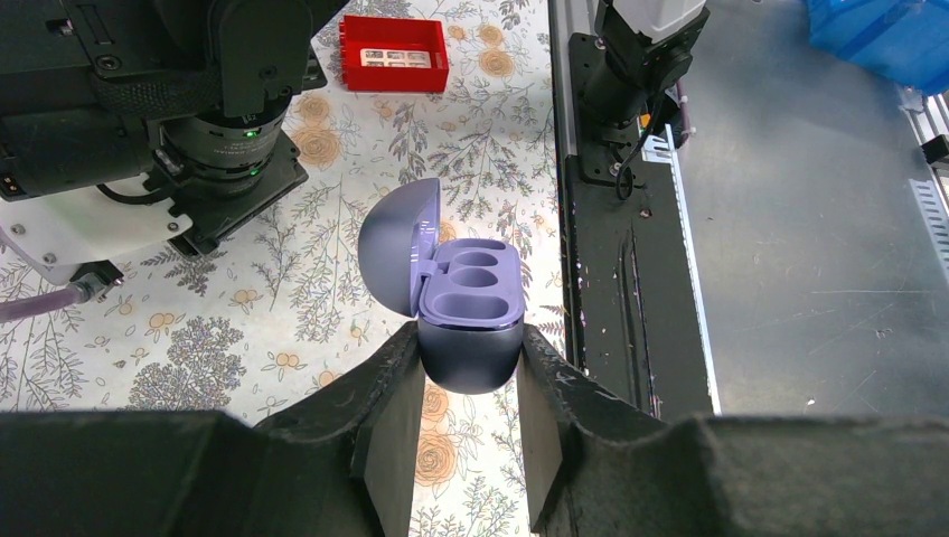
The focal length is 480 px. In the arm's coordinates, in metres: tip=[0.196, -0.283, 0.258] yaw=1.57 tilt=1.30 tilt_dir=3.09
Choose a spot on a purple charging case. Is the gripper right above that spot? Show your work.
Purple charging case: at (449, 284)
Where the gripper would land: (469, 334)
Offset right in the image ≈ -0.010 m
Offset up in the image ≈ 0.005 m
Image right, in the arm's axes = (cos(yaw), sin(yaw)) = (cos(1.57), sin(1.57)) = (0.001, 1.000)
Image up, in the arm's axes = (-sin(yaw), cos(yaw)) = (-1.000, 0.001)
Move = offset right · image right + offset up · image up = -0.010 · (0.001, 1.000) + 0.005 · (-1.000, 0.001) = (-0.005, -0.010) m
Target = tip + move = (0.196, -0.283) + (-0.005, -0.010) = (0.191, -0.293) m
Length of the move = √((-0.005)² + (-0.010)²) = 0.011 m
Lined up (within 0.02 m)? 0.011 < 0.02, so yes
